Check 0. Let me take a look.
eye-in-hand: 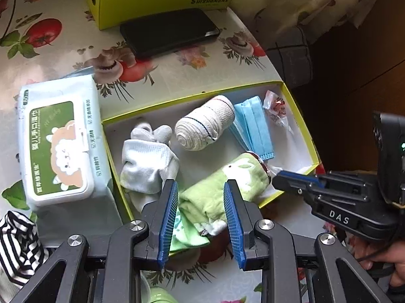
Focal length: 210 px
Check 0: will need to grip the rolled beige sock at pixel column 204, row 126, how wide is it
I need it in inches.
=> 1.7 inches
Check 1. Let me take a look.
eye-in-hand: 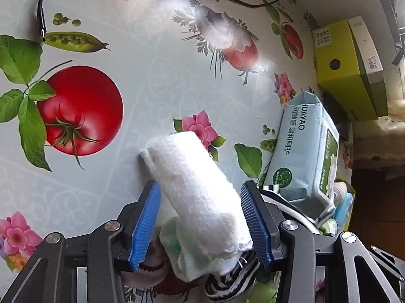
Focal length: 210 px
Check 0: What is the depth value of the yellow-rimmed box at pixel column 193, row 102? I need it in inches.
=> 9.9 inches
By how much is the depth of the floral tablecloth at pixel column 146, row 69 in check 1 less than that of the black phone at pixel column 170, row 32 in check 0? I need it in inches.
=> 5.3 inches
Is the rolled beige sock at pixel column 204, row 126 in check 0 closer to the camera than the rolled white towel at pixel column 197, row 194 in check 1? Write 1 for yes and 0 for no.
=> 0
